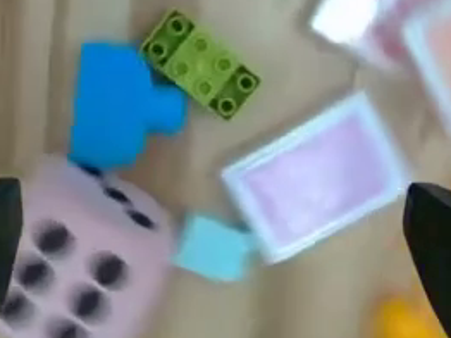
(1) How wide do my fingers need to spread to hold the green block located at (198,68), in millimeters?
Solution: 32
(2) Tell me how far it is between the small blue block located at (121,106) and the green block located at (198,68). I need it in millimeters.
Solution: 46
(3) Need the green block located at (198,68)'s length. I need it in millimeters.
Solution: 63
